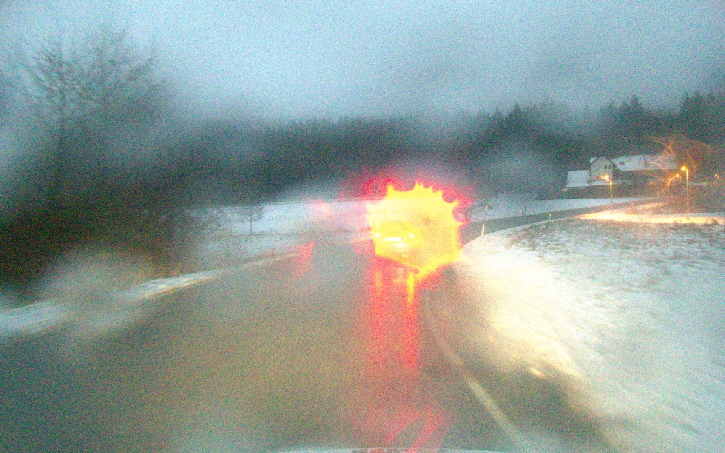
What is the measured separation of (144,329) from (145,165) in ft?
54.8

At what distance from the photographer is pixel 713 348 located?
7919mm

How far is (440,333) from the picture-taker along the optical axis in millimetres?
8713

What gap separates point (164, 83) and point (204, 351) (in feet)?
52.6

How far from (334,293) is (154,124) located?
10201 millimetres

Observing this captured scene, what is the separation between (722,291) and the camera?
482 inches

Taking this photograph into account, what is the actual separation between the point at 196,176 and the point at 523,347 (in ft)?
56.7

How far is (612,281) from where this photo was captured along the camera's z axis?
553 inches

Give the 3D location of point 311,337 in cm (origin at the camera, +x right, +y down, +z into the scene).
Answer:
(-78, 150, 836)

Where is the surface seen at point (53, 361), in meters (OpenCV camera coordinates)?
(-3.40, 1.42, 6.56)

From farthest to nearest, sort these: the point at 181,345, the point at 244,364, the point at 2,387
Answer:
the point at 181,345 > the point at 244,364 > the point at 2,387

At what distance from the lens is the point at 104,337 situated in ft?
26.3

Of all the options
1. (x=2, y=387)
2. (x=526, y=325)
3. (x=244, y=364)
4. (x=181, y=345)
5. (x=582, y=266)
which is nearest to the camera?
(x=2, y=387)

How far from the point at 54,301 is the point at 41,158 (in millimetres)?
14583

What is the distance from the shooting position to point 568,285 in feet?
47.6

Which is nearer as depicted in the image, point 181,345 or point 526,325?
point 181,345

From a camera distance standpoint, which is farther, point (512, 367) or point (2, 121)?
point (2, 121)

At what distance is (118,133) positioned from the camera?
20170 mm

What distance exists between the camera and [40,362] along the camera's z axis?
21.3 feet

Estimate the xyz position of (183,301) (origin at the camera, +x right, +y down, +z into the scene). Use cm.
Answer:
(-354, 143, 1167)

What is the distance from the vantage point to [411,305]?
11507 millimetres

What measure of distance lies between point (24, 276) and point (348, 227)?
11385mm

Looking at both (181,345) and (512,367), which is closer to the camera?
(512,367)
